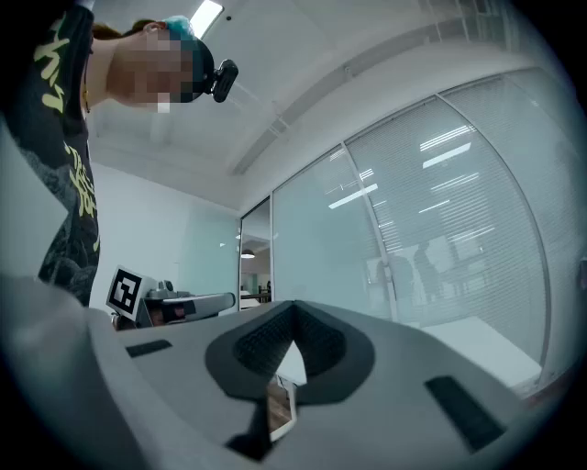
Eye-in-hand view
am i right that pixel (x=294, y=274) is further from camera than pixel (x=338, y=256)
yes
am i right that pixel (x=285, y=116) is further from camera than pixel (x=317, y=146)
yes
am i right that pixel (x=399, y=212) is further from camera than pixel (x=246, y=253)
no
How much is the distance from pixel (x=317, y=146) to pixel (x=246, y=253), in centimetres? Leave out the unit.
161.9
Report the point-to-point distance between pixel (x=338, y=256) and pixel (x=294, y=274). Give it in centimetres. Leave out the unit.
41.4
